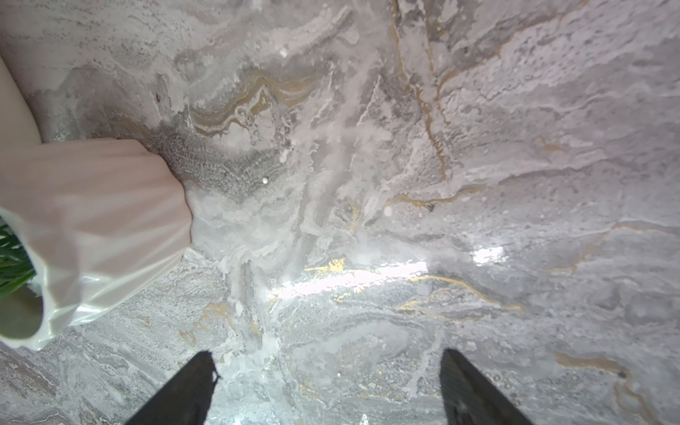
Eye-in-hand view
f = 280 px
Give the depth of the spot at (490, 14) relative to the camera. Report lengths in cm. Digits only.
11.5
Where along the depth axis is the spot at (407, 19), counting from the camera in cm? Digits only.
12.1
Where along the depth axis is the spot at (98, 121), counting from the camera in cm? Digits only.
17.1
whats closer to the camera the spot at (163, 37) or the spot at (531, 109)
spot at (531, 109)
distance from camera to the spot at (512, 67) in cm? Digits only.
11.9
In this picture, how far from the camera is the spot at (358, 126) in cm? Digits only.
13.9
